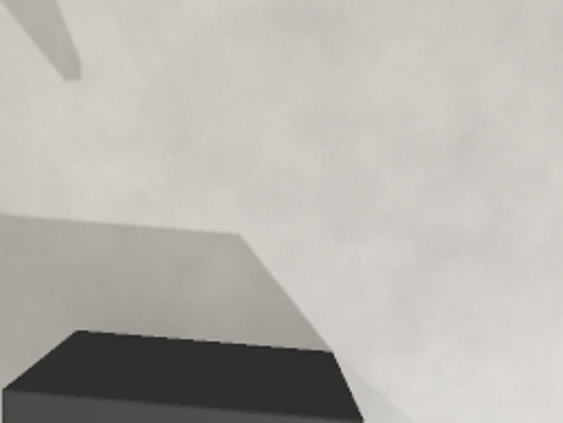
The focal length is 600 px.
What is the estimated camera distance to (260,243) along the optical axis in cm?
29.1

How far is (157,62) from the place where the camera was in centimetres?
28.6

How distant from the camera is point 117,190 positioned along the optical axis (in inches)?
11.28

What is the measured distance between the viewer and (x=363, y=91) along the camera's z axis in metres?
0.290

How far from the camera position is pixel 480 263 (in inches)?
11.63
